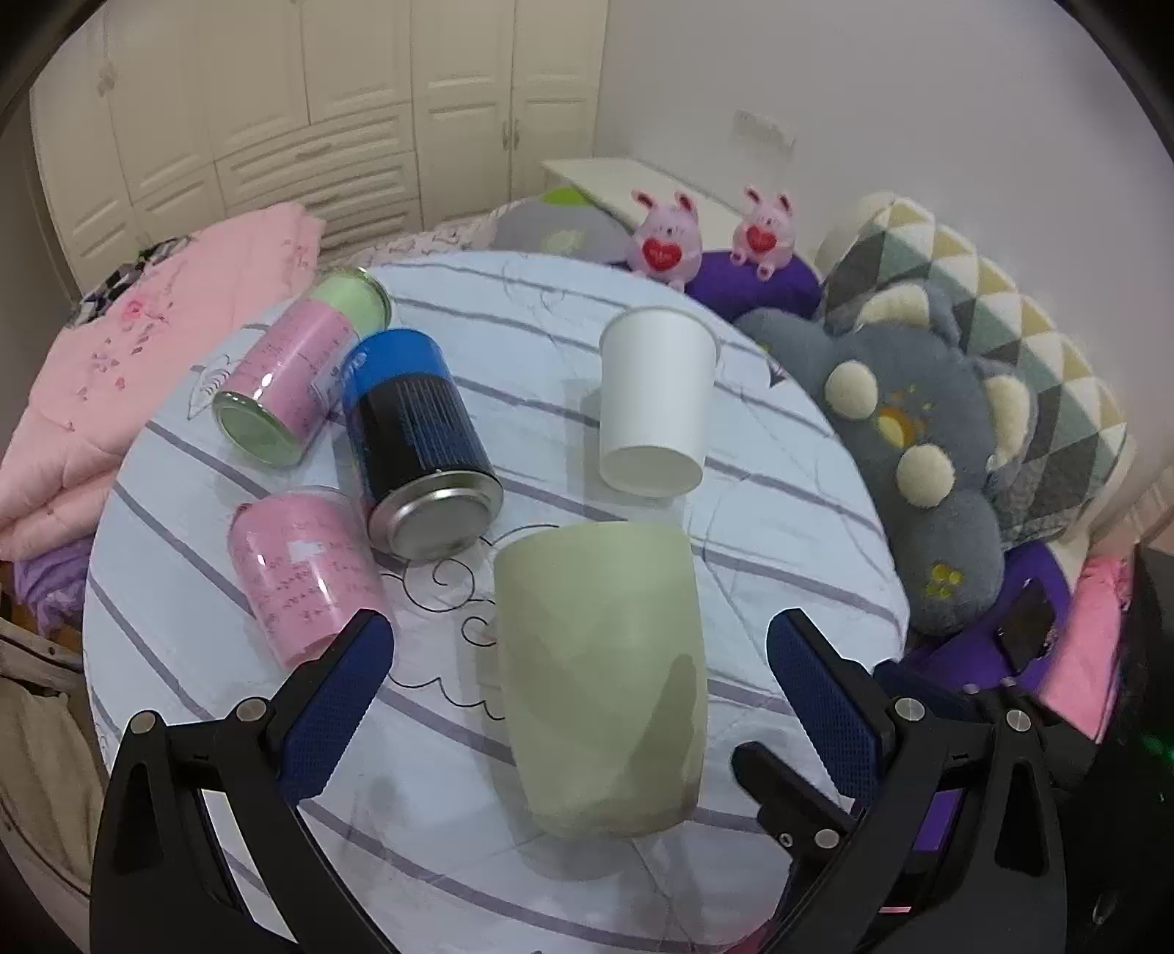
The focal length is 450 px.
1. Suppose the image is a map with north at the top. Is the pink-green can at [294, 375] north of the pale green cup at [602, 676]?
Yes.
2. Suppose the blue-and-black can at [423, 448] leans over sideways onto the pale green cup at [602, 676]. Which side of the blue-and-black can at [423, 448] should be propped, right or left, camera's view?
Right.
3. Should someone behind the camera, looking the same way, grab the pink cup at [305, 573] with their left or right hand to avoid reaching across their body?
Left.
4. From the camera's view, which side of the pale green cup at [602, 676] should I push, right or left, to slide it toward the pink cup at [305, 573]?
Right.
